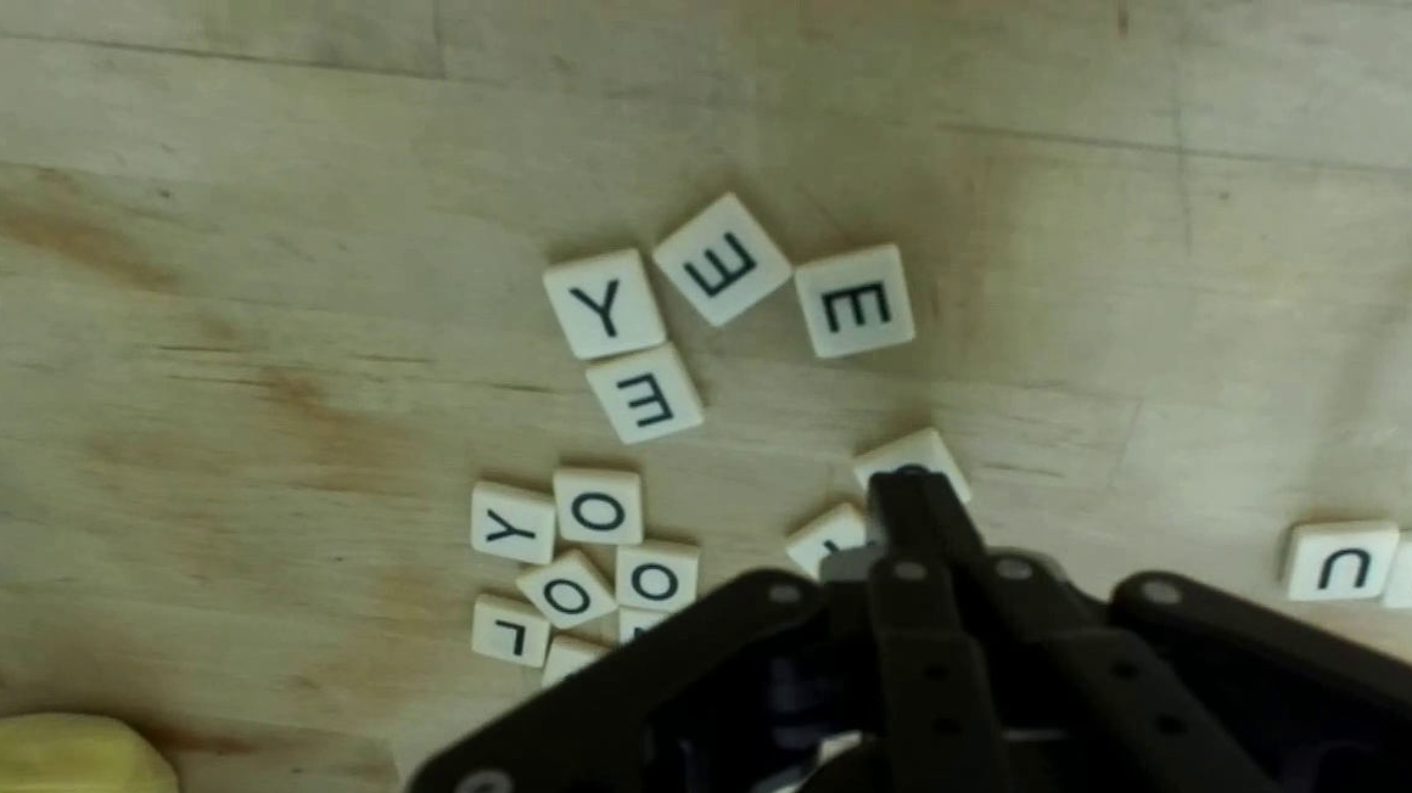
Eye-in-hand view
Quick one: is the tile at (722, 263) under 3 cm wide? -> Yes.
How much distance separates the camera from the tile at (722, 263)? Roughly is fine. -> 0.16 m.
